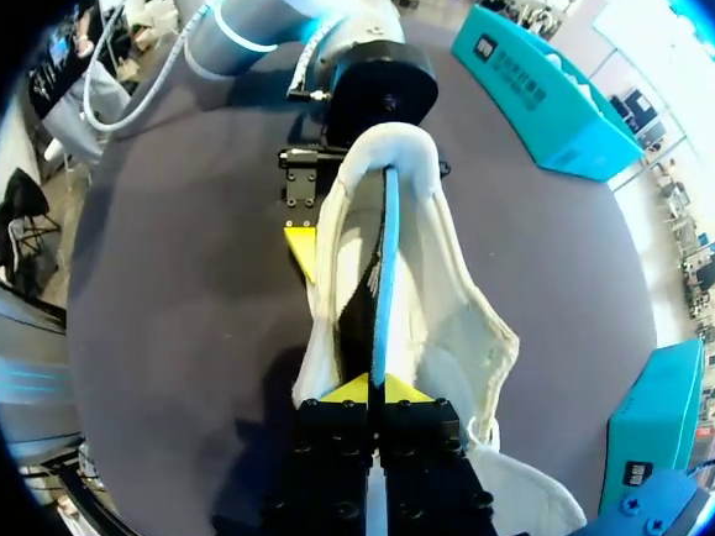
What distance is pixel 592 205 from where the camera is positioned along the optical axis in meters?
0.315

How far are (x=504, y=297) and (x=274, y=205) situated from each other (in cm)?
23.0

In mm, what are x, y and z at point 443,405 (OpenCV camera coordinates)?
(31, 50, 81)

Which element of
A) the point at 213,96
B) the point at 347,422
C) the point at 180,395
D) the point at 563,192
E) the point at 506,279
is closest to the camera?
the point at 347,422

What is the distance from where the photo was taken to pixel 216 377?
164mm

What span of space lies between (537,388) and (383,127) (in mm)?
268

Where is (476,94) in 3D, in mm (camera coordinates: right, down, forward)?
(197, -305, 343)

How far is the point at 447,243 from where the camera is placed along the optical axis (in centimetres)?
13.2

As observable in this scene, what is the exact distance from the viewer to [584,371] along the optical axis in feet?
0.690

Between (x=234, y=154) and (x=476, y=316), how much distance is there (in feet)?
0.842

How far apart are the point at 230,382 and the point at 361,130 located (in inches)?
8.11

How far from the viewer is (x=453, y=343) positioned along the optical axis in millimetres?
127

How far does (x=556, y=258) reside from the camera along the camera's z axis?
25.2 centimetres

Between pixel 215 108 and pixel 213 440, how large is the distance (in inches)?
13.94

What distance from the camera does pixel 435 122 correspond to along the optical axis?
0.288 metres

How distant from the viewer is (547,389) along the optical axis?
0.197 m

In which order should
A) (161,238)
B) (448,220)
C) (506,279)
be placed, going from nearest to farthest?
(448,220)
(161,238)
(506,279)

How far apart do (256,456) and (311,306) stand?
12.8 centimetres

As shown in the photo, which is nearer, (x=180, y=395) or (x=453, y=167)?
(x=180, y=395)

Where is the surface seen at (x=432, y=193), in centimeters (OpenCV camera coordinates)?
(3.9, -3.9, 12.8)

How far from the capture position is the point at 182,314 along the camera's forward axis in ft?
0.570

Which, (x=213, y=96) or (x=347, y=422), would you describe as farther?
(x=213, y=96)

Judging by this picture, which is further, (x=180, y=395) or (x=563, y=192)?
(x=563, y=192)
